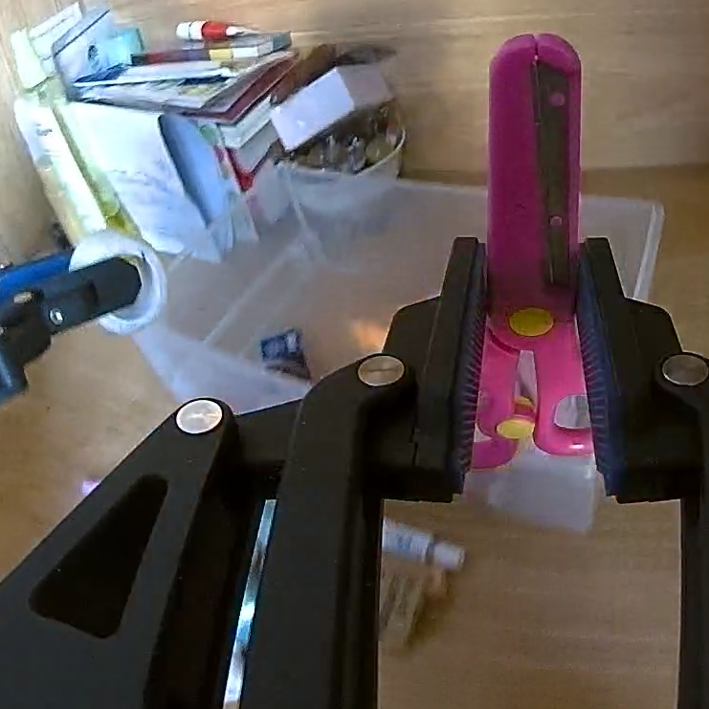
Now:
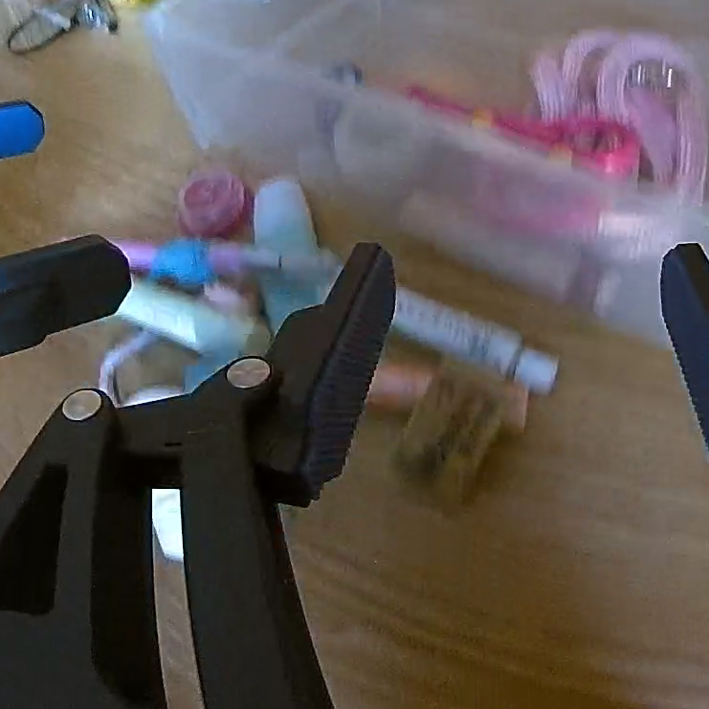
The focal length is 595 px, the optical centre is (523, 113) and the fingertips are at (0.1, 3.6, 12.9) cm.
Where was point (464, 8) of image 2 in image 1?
[377, 258]
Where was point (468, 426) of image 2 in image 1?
[399, 598]
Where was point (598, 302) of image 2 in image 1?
[490, 501]
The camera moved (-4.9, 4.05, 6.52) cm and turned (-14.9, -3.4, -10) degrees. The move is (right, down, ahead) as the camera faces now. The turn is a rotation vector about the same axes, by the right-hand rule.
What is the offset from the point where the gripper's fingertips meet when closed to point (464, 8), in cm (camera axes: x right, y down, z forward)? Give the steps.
Match in image 1: (377, 258)
Lens distortion: too large to triangulate
Depth by eye: about 33.5 cm
Right of the camera = (x - centre x) * depth / focal length = (464 - 523) * 33.5 / 595 = -3.3 cm
Down from the camera = (y - centre y) * depth / focal length = (8 - 113) * 33.5 / 595 = -5.9 cm
From the fingertips = (right, down, depth) - fingertips = (-3.3, -5.9, 33.5) - (0.1, 3.6, 12.9) = (-3.4, -9.5, 20.6) cm
Between the fingers? no
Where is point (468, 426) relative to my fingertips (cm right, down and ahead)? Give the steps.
Match in image 1: (399, 598)
Lens distortion: too large to triangulate
Depth by eye: about 14.9 cm
Right of the camera: about -1.5 cm
Down from the camera: about 8.8 cm
From the fingertips = (right, down, depth) - fingertips = (-1.5, 8.8, 14.9) - (0.1, 3.6, 12.9) = (-1.6, 5.2, 2.0) cm
Between the fingers? no
